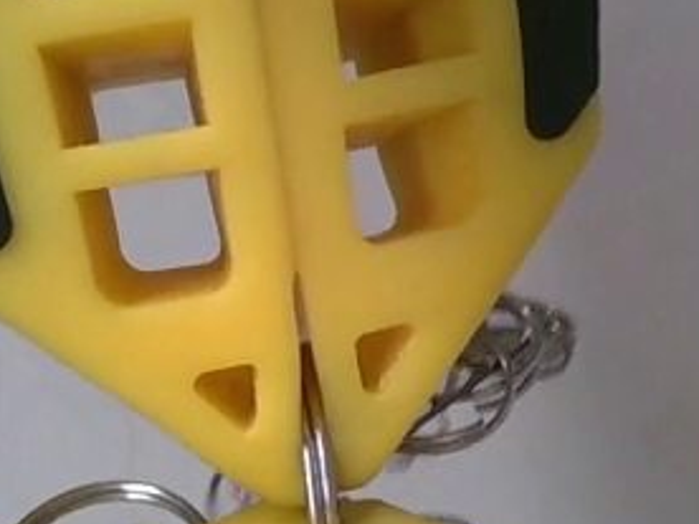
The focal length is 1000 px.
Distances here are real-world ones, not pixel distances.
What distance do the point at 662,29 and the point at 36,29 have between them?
0.52 m

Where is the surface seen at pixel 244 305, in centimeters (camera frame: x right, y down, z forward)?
(-0.8, 0.3, 7.5)

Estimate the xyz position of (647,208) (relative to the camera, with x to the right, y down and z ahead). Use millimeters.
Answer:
(145, -27, 492)

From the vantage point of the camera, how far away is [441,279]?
79 mm

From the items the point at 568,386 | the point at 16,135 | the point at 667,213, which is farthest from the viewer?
the point at 667,213

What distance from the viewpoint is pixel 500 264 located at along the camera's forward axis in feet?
0.26

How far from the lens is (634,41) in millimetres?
529

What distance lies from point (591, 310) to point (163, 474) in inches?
8.13

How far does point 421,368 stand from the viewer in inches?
3.23

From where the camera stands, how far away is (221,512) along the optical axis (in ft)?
1.33

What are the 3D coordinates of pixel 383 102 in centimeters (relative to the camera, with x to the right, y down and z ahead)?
(0.2, -1.2, 7.2)

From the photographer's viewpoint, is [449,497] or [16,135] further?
[449,497]

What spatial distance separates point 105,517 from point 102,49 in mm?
361

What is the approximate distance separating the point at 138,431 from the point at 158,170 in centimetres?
35.8

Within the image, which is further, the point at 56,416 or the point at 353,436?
the point at 56,416

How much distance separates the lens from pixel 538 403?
0.45 meters

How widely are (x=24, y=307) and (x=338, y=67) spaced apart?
0.03 metres

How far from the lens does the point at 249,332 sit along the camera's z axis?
7.6 centimetres

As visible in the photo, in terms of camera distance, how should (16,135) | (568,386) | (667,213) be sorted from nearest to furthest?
(16,135)
(568,386)
(667,213)

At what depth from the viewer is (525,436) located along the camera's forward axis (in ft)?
1.44

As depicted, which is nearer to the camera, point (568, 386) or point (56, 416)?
point (56, 416)

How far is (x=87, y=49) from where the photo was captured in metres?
0.07

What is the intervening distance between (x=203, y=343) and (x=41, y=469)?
0.35 meters
